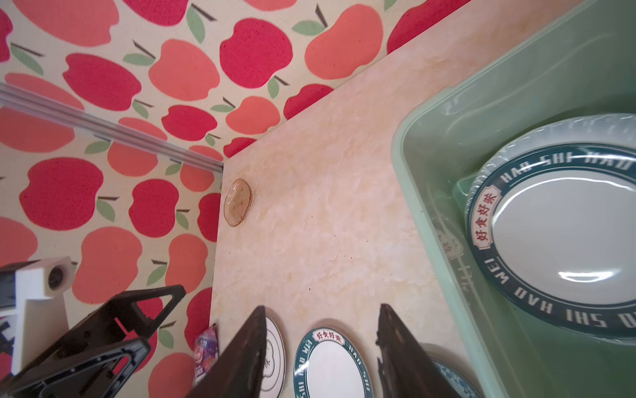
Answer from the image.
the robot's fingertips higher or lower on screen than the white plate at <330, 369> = higher
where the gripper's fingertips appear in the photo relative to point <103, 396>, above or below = above
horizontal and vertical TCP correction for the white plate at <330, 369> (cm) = right 2, then down 38
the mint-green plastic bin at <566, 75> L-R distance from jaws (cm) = right 24
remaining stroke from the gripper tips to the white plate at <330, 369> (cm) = 18
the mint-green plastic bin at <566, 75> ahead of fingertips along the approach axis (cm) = 18
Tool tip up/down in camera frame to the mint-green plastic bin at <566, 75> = up
